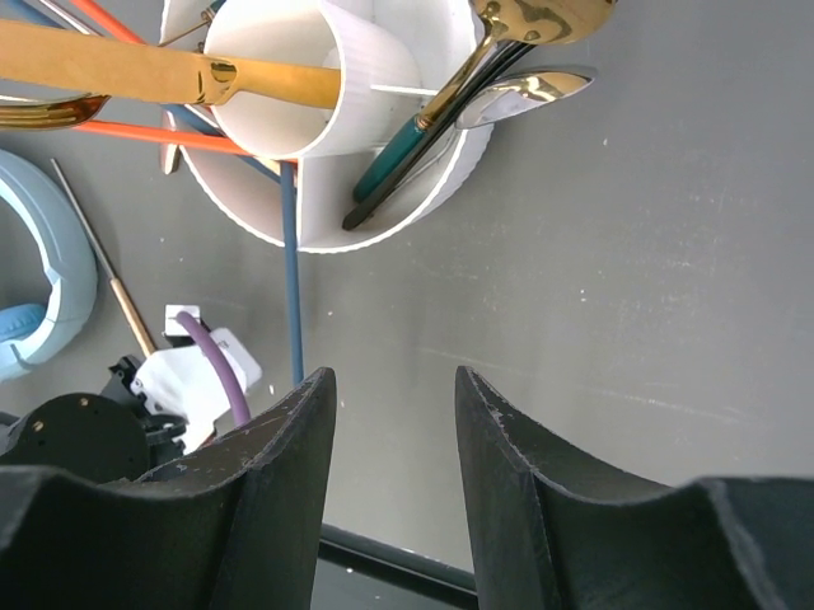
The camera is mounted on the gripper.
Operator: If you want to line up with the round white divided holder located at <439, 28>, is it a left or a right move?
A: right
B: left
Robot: A
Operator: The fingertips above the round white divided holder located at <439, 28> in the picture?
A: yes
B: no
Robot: B
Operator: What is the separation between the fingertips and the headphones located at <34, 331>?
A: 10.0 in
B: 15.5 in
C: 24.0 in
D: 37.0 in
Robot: B
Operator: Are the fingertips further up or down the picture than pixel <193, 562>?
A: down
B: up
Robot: B
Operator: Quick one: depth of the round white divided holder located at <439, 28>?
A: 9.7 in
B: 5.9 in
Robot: A
